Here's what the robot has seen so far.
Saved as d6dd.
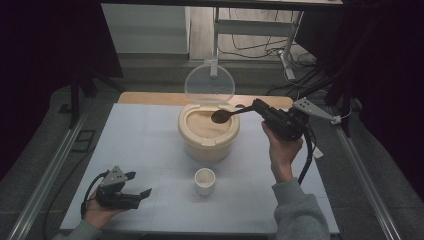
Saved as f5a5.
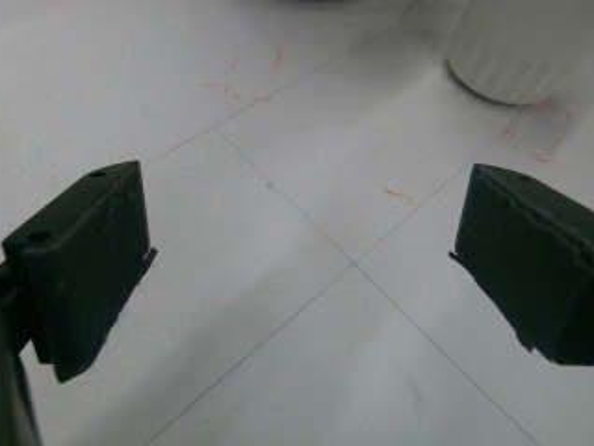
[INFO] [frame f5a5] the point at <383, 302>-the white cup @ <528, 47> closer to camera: the point at <383, 302>
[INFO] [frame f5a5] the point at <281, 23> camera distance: 237mm
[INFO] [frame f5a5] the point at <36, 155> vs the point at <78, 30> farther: the point at <78, 30>
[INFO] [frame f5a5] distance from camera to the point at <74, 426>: 121mm
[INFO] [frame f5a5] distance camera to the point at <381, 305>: 155mm
